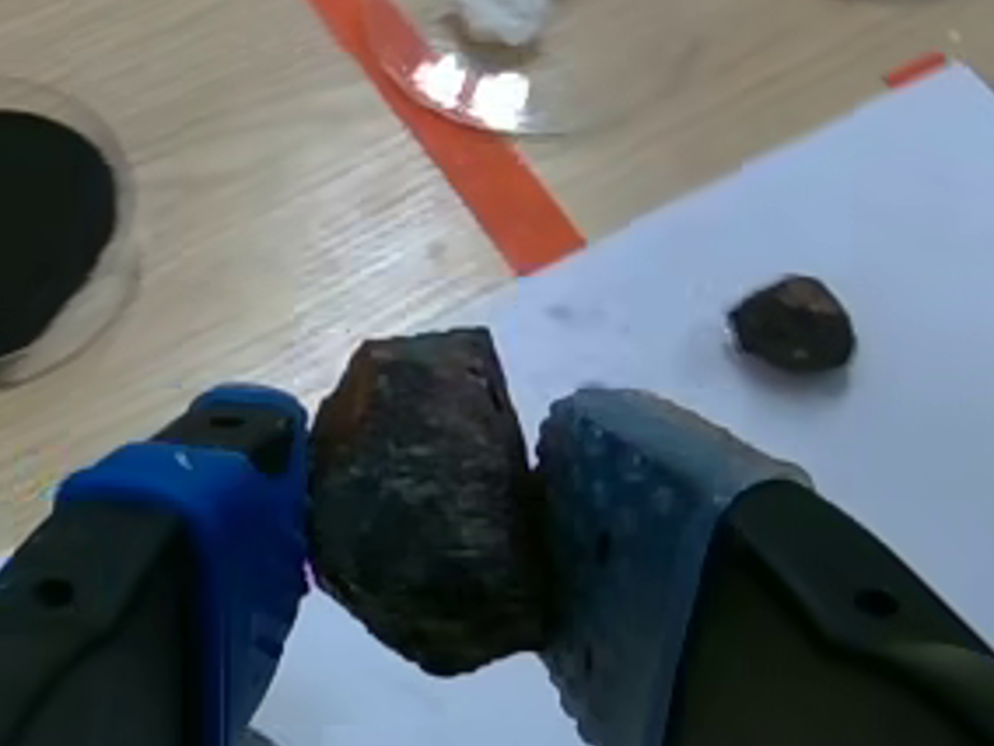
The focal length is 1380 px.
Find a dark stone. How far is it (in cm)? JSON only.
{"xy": [428, 548], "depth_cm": 13.8}
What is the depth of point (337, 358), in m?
0.33
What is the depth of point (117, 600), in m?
0.10
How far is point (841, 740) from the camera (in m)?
0.10
